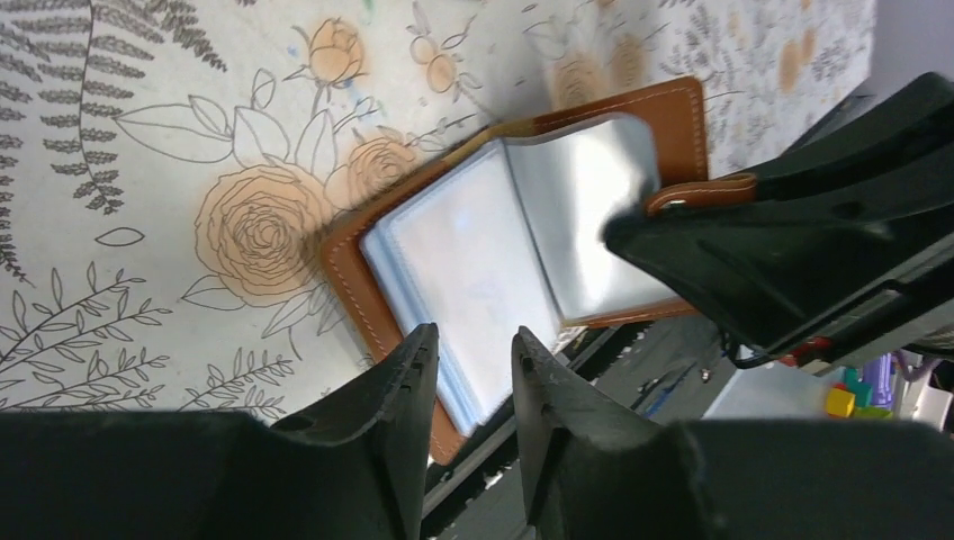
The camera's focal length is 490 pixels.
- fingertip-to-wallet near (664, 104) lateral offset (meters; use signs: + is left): -0.065
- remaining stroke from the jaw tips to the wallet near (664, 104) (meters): 0.069
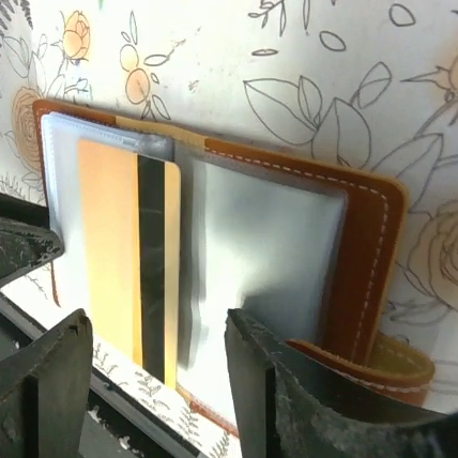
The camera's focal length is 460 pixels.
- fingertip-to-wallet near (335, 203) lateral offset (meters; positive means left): -0.042
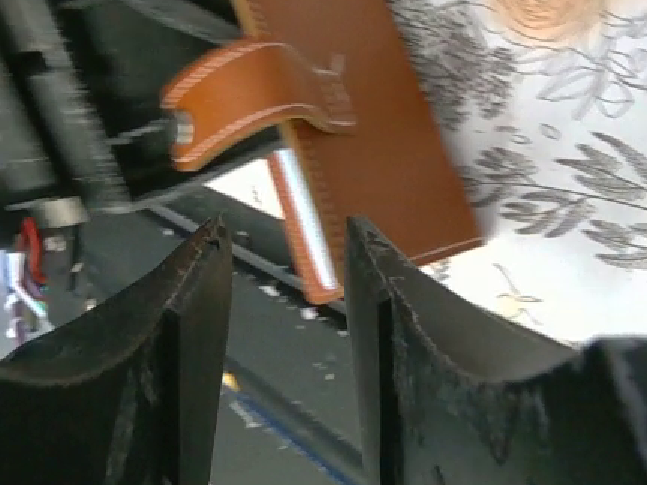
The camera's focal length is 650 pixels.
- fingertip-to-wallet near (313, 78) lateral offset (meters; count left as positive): -0.007
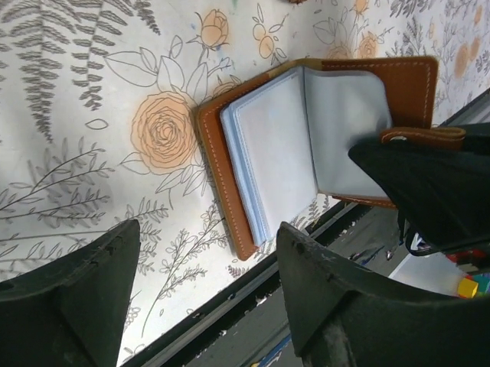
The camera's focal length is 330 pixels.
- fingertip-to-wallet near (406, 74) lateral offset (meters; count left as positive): -0.100
